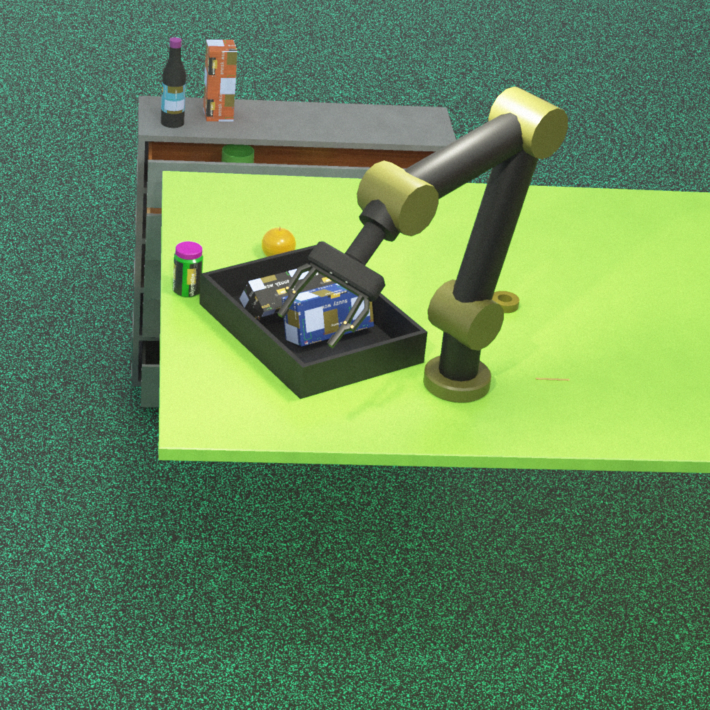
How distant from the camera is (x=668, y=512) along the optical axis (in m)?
5.12

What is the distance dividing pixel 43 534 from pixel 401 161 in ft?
4.48

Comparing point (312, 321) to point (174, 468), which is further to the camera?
point (174, 468)

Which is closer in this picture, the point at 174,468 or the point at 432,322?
the point at 432,322

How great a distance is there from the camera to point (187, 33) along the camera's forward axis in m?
7.44

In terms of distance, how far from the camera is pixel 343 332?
3545 millimetres

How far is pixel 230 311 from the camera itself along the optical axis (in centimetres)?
404.5

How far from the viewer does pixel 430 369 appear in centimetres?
395.1

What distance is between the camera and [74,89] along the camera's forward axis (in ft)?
22.79

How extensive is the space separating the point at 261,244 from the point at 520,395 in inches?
28.43

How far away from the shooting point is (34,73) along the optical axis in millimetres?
7032

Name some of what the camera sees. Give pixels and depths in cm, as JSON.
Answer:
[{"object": "box", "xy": [321, 314], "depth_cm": 402.0}, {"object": "jar", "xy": [187, 269], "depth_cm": 412.9}]

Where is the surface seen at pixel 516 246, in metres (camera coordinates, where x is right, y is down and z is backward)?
(0.367, -0.246, -4.482)

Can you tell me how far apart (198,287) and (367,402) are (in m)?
0.51

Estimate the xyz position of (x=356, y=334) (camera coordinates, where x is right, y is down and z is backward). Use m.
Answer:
(0.002, -0.044, -4.102)

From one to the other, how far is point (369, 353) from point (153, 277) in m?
1.36

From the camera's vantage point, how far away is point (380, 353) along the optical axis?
3.95 metres

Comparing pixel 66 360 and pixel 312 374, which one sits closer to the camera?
pixel 312 374
